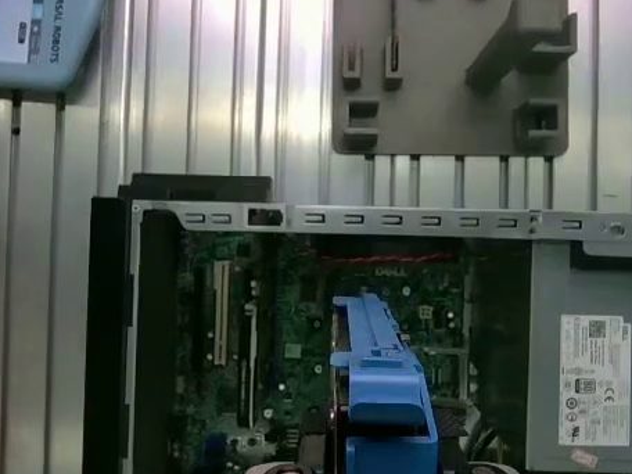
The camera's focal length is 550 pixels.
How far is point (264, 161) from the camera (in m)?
0.492
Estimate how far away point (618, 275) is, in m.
0.328
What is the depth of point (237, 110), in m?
0.494
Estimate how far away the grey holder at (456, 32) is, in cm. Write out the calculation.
Actual size ≈ 20.3 cm
Opposite edges: (335, 27), (576, 29)
Size in the image = √((576 - 335)² + (29 - 27)²) = 241 px
Distance from the camera = focal length × actual size / size in the image = 550 × 20.3 / 241 = 46.3 cm
